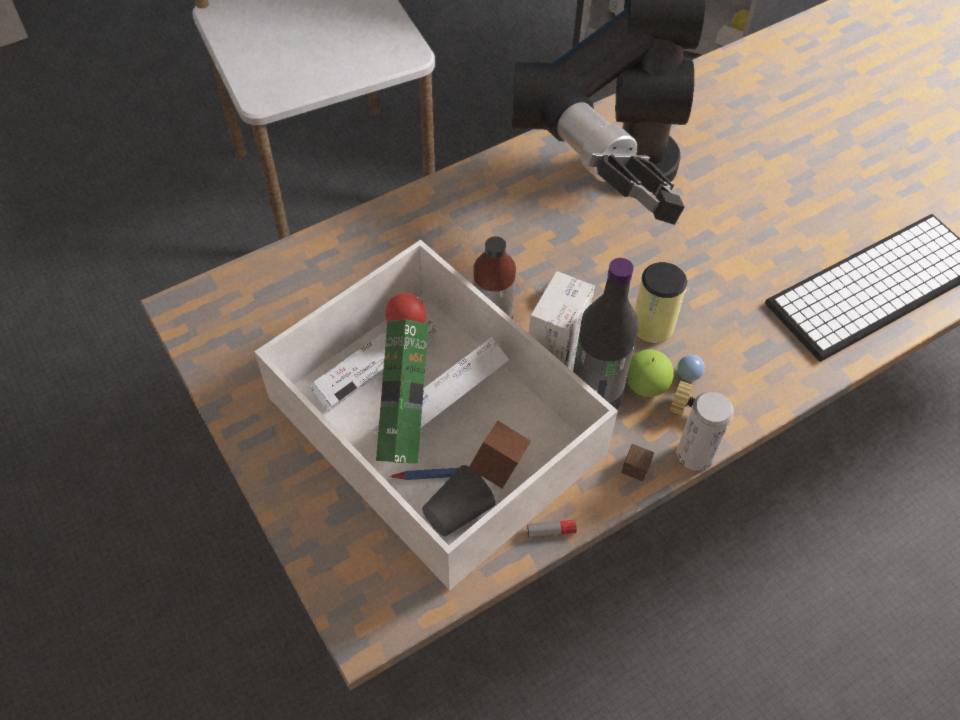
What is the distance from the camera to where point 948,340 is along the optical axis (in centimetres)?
232.8

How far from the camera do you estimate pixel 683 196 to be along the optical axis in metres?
1.71

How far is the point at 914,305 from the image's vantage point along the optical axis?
61.54 inches

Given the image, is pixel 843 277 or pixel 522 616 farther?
pixel 522 616

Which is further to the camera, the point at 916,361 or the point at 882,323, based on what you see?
the point at 916,361

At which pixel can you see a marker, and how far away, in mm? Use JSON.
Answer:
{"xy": [425, 474], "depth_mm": 1388}

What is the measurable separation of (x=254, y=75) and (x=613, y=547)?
48.89 inches

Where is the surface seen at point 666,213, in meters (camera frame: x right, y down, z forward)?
(0.261, -0.205, 1.403)

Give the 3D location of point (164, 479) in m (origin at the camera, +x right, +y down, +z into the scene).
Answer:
(-0.663, 0.251, 2.106)

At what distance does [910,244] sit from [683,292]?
45.8 centimetres

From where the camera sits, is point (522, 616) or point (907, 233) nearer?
point (907, 233)

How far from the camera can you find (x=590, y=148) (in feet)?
4.82

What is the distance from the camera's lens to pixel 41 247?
8.053 ft

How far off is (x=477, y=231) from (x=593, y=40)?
1.151ft

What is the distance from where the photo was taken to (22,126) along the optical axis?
8.820 ft

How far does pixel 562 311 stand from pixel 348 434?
0.35 metres

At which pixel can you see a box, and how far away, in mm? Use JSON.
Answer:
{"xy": [459, 380], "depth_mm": 1377}

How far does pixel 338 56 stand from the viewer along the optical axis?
2.17 metres

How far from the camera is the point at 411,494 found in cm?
138.4
